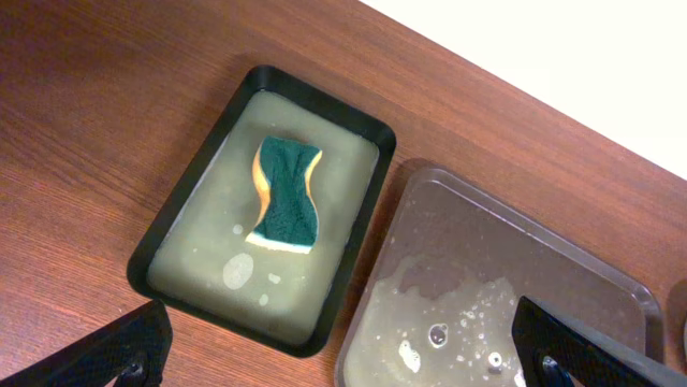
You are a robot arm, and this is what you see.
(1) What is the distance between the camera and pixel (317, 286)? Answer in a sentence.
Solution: I'd estimate 0.368 m.
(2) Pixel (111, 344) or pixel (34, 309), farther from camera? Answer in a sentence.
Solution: The farther one is pixel (34, 309).
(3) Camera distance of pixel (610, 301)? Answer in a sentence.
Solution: Pixel (610, 301) sits about 0.479 m away.
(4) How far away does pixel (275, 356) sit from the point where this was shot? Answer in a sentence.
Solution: It's roughly 0.338 m from the lens.
